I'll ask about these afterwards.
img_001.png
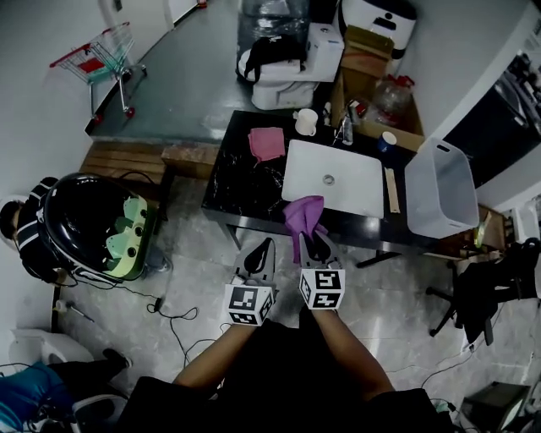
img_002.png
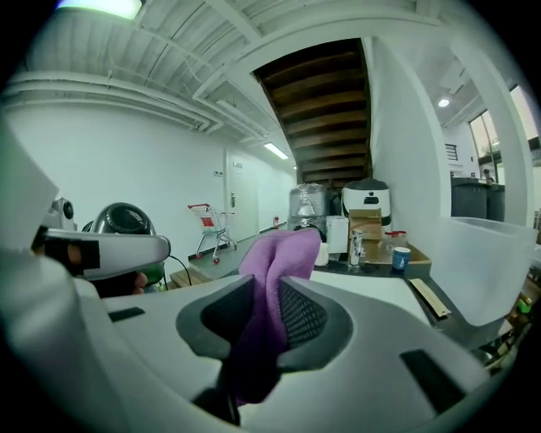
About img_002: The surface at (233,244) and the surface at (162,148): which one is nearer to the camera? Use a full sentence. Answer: Between the surface at (233,244) and the surface at (162,148), the one closer to the camera is the surface at (162,148).
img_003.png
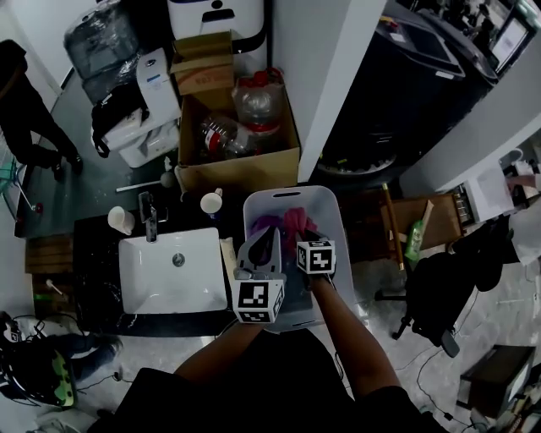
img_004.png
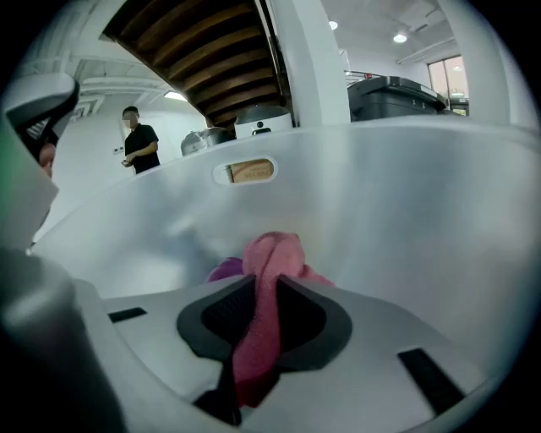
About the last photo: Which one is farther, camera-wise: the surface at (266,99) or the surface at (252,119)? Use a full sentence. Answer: Of the pair the surface at (266,99) and the surface at (252,119), the one farther out is the surface at (266,99).
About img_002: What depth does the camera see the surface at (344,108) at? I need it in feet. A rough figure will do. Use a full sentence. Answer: Measured from the camera, the surface at (344,108) is 4 ft away.
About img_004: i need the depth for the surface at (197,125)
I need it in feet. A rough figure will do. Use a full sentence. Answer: Relative to the camera, the surface at (197,125) sits at a depth of 10 ft.
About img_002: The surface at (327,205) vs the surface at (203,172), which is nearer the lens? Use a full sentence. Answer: The surface at (327,205) and the surface at (203,172) differ in depth, and the closer of them is the surface at (327,205).
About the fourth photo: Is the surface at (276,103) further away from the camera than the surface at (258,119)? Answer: Yes.
